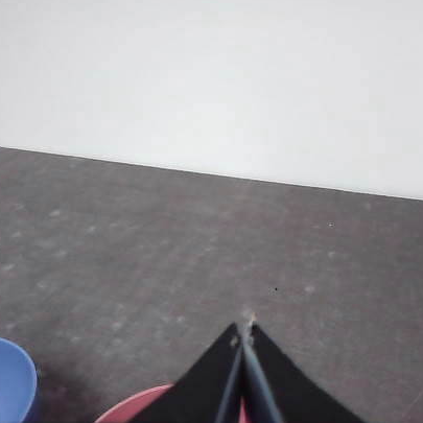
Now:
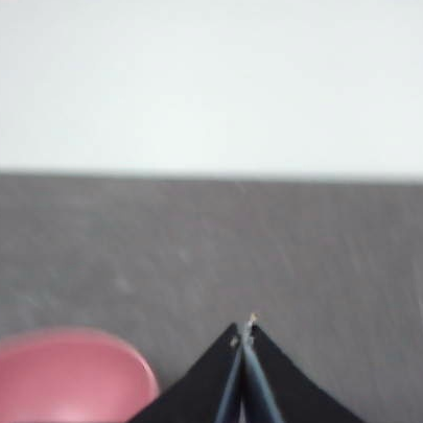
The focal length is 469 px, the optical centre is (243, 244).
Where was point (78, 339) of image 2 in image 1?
hidden
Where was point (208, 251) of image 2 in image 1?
[329, 284]
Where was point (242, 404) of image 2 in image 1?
on the gripper
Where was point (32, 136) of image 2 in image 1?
[167, 138]
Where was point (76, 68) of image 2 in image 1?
[216, 76]
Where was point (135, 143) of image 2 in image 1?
[262, 153]
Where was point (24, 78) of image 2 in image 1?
[166, 83]
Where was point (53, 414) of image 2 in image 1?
out of view
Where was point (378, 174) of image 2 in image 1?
out of view
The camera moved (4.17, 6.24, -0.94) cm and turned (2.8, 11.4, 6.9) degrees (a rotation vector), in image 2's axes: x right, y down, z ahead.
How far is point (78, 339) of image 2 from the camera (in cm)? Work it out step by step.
Same point in image 1: hidden, so can't triangulate
Depth by eye ≈ 35.3 cm
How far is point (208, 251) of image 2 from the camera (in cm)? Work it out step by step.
Same point in image 1: (329, 284)
Lens distortion: small
With the camera's turn undone = (329, 284) rotated by (-2.8, -11.4, -6.9) degrees = (241, 301)
Parallax in y = 301 - 251 = 50 px
Pixels from centre = 301 - 244 = 57 px
Depth = (focal length × move down - pixels from centre × move ahead) / parallax = (469 × 6.24 - 57 × (-0.94)) / 50 = (2926.56 - (-53.58)) / 50 = 2980.14 / 50 = 59.6 cm
